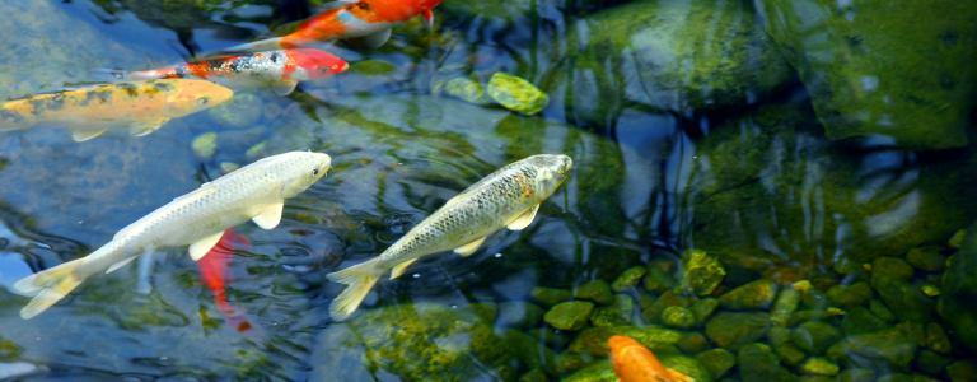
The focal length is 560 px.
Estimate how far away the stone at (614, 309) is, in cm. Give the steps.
Opposite edges: (591, 313), (632, 313)
Real size: about 31.3 cm
Size in the image = 632 - 591 = 41 px
Distance = focal length * real size / size in the image = 560 * 31.3 / 41 = 427.5 cm
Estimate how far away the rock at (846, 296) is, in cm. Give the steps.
Opposite edges: (827, 297), (871, 291)
Real size: about 34.3 cm
Size in the image = sqrt((871 - 827)^2 + (297 - 291)^2) = 44 px
Distance = focal length * real size / size in the image = 560 * 34.3 / 44 = 436.5 cm
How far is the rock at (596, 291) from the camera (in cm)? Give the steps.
Opposite edges: (576, 289), (613, 297)
Real size: about 29.5 cm
Size in the image = sqrt((613 - 576)^2 + (297 - 289)^2) = 38 px
Distance = focal length * real size / size in the image = 560 * 29.5 / 38 = 434.7 cm
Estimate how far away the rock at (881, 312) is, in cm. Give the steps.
Opposite edges: (870, 301), (895, 321)
Real size: about 24.4 cm
Size in the image = sqrt((895 - 870)^2 + (321 - 301)^2) = 32 px
Distance = focal length * real size / size in the image = 560 * 24.4 / 32 = 427.0 cm
